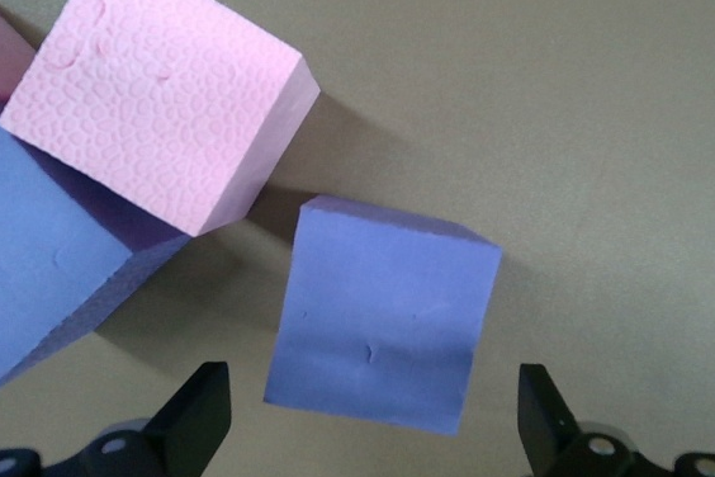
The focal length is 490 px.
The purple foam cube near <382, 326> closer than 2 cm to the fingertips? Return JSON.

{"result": false}

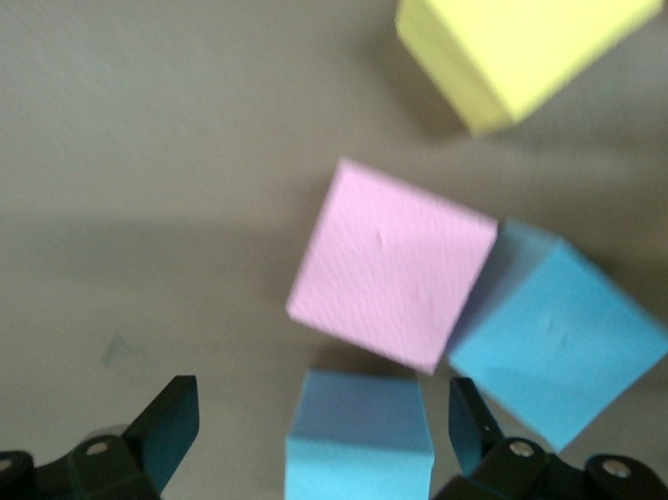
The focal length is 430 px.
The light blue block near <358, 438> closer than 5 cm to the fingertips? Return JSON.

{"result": true}

